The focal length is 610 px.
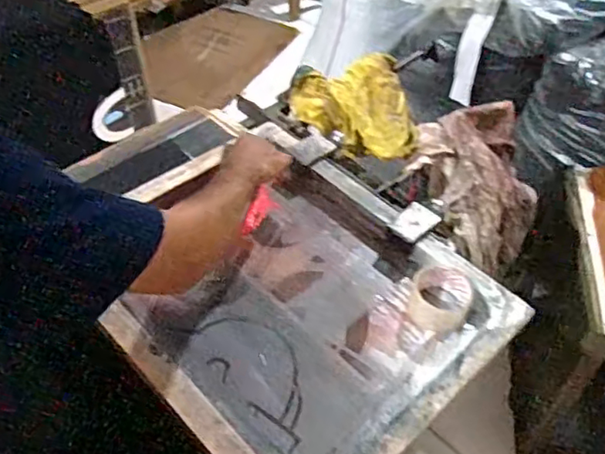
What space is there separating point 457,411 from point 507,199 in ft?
2.479

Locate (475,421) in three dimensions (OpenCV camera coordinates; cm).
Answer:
(45.4, 51.1, 159.4)

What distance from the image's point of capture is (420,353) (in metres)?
0.865

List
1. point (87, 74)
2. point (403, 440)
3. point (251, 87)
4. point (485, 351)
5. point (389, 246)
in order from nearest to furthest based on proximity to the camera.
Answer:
point (403, 440), point (485, 351), point (389, 246), point (87, 74), point (251, 87)

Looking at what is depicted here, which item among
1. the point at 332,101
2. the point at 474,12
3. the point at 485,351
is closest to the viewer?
the point at 485,351

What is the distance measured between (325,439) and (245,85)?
2070mm

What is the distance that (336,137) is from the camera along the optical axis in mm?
1118

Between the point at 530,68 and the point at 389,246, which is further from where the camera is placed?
the point at 530,68

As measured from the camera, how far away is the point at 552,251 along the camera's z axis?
1.600 meters

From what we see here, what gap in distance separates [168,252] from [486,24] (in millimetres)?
1244

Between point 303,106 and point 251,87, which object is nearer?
point 303,106

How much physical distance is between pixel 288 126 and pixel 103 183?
350 millimetres

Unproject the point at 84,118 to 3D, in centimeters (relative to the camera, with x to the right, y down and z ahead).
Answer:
(-73.2, -36.4, 204.0)

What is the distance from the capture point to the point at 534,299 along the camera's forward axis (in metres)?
1.613

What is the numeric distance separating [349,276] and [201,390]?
0.938ft

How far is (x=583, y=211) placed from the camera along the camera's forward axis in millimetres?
1340

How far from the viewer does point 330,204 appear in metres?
1.040

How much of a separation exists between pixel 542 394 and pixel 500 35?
3.018 feet

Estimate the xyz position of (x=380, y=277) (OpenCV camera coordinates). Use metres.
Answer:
(0.120, 0.078, 0.934)

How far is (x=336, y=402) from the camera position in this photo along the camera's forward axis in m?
0.805

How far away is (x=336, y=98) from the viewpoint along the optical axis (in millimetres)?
1179

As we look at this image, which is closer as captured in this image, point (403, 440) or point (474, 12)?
point (403, 440)

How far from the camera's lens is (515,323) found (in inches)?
33.95
